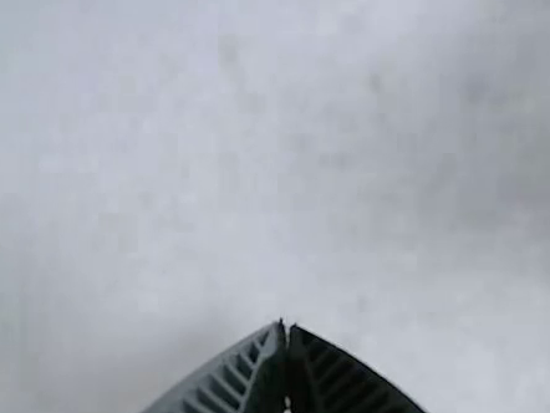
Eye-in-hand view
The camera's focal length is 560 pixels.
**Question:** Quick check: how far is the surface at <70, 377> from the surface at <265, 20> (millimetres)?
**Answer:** About 147 mm, straight-line.

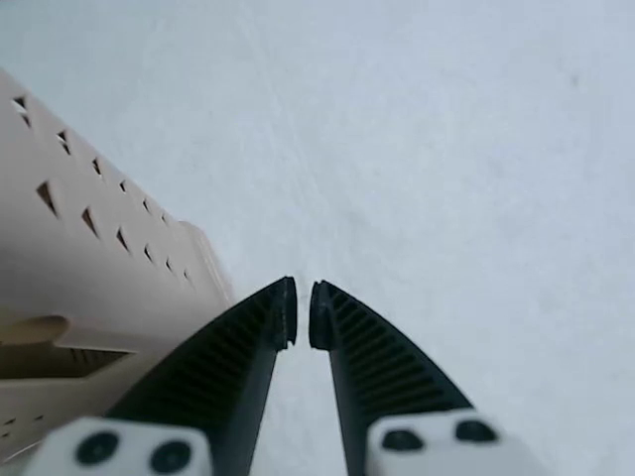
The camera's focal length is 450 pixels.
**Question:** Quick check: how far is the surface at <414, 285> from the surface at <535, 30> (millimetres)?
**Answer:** About 161 mm, straight-line.

